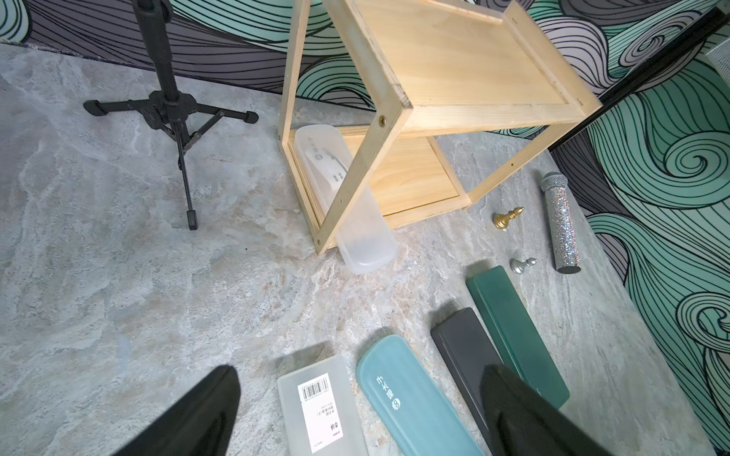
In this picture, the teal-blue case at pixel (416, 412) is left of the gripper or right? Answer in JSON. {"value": "right"}
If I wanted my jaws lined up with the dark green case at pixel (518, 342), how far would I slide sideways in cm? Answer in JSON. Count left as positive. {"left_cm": -23.2}
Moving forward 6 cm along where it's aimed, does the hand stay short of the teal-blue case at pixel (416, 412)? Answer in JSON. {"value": true}
